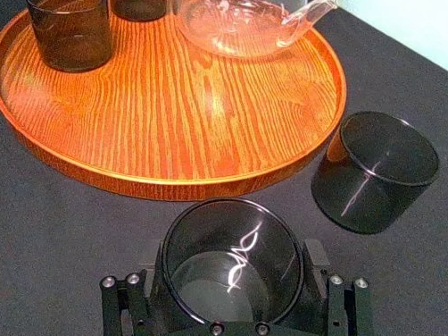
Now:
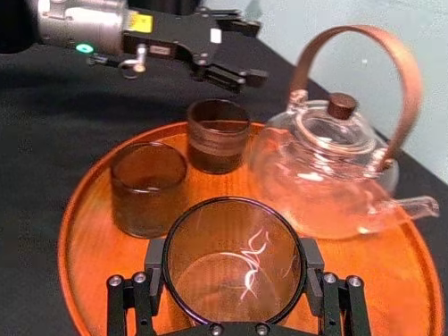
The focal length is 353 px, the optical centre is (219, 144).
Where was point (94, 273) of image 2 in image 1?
[32, 100]
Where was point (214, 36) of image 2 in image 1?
out of view
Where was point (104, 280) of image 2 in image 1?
[44, 104]
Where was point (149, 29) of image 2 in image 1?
out of view
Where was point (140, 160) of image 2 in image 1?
out of view
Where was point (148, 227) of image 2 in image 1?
[79, 58]
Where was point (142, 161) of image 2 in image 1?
[63, 0]
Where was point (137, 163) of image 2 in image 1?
[58, 3]
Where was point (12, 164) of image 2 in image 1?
out of view
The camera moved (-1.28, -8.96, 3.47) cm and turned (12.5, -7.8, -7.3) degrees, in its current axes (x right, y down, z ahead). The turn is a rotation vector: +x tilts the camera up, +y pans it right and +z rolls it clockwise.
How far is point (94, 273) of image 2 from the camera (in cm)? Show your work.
Match in image 1: (32, 100)
Lens distortion: small
With the camera's turn undone = (32, 100) rotated by (-12.5, 7.8, 7.3) degrees = (93, 159)
Disparity in y = 159 − 273 = -114 px
Pixels from centre = 159 − 144 = 15 px
Depth = (focal length × move down − pixels from centre × move ahead) ÷ disparity = (353 × (-8.96) − 15 × 3.47) ÷ (-114) = (-3162.88 − 52.05) ÷ (-114) = -3214.93 ÷ (-114) = 28.2 cm
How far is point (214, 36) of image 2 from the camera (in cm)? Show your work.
Match in image 1: out of view, so can't triangulate
Estimated depth ≈ 37.6 cm
